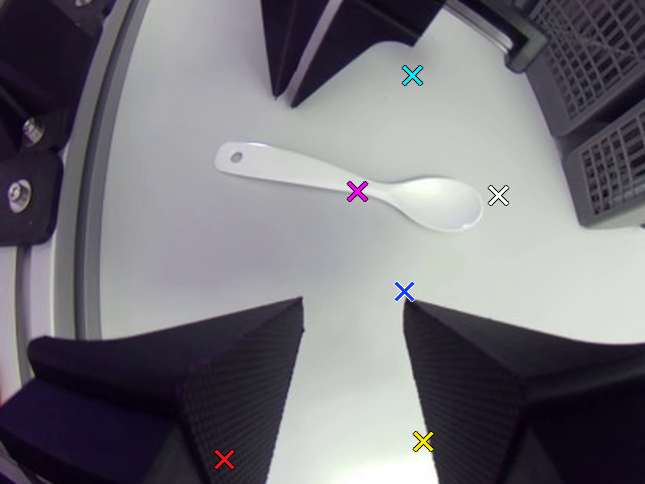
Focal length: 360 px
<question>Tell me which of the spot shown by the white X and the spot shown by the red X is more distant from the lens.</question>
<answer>spot shown by the white X</answer>
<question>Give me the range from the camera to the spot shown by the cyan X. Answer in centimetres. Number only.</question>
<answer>19.1</answer>
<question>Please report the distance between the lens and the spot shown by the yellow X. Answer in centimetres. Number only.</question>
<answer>14.8</answer>
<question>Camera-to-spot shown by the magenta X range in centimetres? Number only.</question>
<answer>17.2</answer>
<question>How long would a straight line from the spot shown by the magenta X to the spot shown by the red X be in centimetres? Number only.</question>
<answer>13.2</answer>
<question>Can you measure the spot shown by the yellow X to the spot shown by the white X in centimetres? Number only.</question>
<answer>13.4</answer>
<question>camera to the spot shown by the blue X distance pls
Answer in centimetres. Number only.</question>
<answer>16.3</answer>
